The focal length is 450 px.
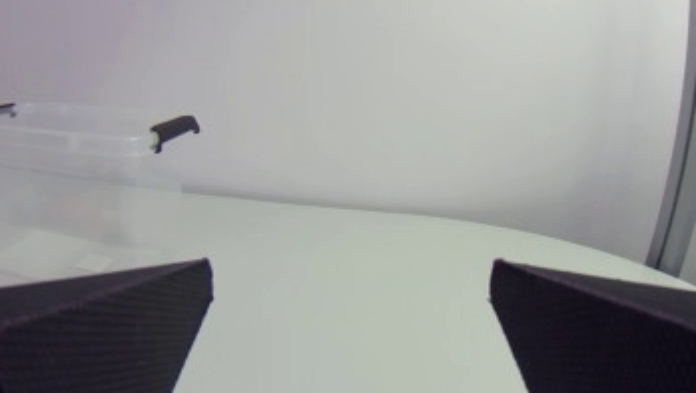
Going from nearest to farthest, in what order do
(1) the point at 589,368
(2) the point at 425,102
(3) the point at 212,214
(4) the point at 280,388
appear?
(1) the point at 589,368, (4) the point at 280,388, (3) the point at 212,214, (2) the point at 425,102

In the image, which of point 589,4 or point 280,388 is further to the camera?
point 589,4

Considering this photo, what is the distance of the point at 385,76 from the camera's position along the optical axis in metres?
0.770

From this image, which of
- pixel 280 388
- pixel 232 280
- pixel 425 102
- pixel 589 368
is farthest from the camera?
pixel 425 102

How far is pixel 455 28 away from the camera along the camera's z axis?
0.740m

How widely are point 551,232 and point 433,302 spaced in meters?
0.457

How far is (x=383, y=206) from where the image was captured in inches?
32.90

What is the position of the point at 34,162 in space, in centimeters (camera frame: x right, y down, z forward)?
(-30.6, -2.6, 36.6)

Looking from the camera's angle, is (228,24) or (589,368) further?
(228,24)

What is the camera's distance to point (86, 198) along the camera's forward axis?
380 mm

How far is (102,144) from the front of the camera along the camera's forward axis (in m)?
0.351

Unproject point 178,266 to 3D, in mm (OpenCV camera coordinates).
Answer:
(-35, 15, 89)

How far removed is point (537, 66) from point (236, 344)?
687 mm

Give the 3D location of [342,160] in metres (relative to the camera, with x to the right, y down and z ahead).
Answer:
(-0.011, -0.064, 0.813)

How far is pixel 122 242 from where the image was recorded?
39.8 cm

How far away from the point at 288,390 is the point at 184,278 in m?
0.293

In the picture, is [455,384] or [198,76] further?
[198,76]

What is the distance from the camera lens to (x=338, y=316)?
46.5 cm

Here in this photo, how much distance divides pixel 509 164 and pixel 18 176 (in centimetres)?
77.4

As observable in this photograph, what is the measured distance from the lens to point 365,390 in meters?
0.354

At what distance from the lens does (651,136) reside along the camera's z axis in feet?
2.587

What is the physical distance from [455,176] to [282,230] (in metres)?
0.338

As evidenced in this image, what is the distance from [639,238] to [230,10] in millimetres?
954
